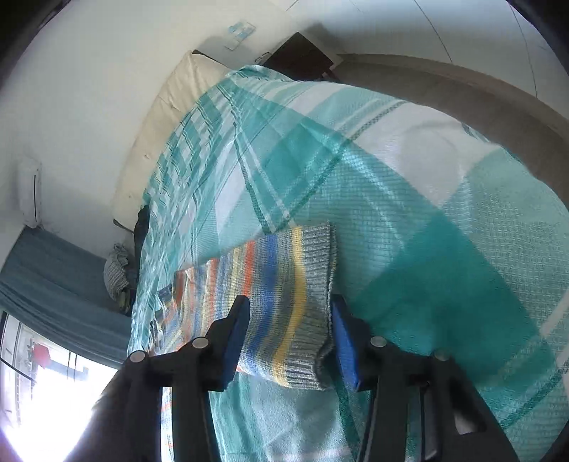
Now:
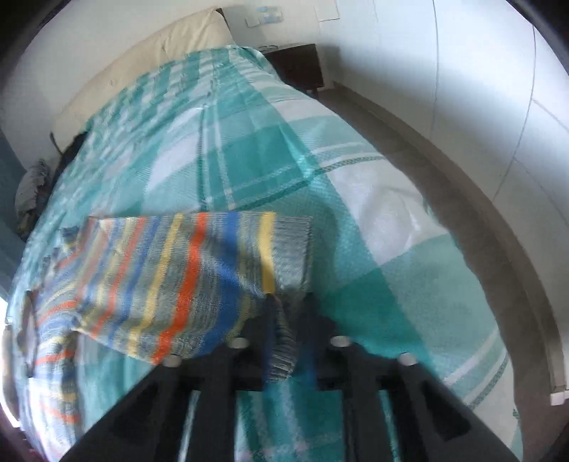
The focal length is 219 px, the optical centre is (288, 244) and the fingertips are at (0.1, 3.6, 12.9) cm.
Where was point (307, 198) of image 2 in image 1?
[344, 172]
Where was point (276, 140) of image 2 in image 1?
[301, 135]
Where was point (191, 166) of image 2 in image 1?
[244, 195]
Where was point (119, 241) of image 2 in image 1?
[205, 283]
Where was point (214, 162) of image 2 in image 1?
[260, 182]
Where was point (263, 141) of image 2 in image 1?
[291, 143]
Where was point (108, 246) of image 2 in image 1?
[198, 290]
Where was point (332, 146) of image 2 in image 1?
[351, 115]
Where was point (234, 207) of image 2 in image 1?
[287, 213]
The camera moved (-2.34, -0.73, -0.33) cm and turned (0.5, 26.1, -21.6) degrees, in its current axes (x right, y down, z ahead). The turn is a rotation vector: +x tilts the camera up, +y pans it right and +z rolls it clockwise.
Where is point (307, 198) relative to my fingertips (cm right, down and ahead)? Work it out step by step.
Same point in image 1: (344, 172)
Lens distortion: too large to triangulate
Depth by eye ≈ 14.2 cm
Right of the camera = (x - centre x) × depth / focal length = (307 - 288) × 14.2 / 219 = 1.2 cm
Down from the camera = (y - centre y) × depth / focal length = (198 - 244) × 14.2 / 219 = -3.0 cm
From the fingertips = (right, down, depth) - fingertips = (1.2, -3.0, 14.2) - (0.1, 3.6, 12.9) = (1.1, -6.6, 1.3) cm
Between the fingers? no
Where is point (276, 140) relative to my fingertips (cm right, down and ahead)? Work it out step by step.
Same point in image 1: (301, 135)
Lens distortion: too large to triangulate
Depth by eye ≈ 18.8 cm
Right of the camera ≈ -1.1 cm
Down from the camera ≈ -9.8 cm
From the fingertips = (right, down, depth) - fingertips = (-1.1, -9.8, 18.8) - (0.1, 3.6, 12.9) = (-1.2, -13.4, 5.9) cm
Between the fingers? no
